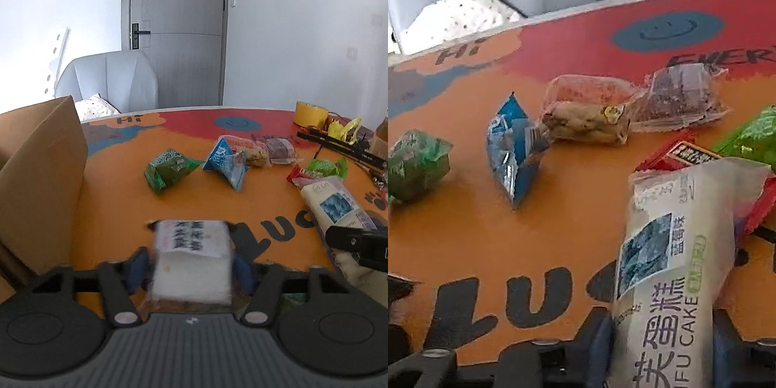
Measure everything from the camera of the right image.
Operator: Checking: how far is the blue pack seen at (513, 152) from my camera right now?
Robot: 25.7 cm
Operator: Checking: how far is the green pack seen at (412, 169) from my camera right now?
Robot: 27.4 cm
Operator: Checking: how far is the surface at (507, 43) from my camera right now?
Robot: 49.3 cm
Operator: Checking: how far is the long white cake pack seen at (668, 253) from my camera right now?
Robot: 14.0 cm
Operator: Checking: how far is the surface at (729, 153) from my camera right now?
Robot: 22.5 cm
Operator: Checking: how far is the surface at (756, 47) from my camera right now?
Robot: 35.1 cm
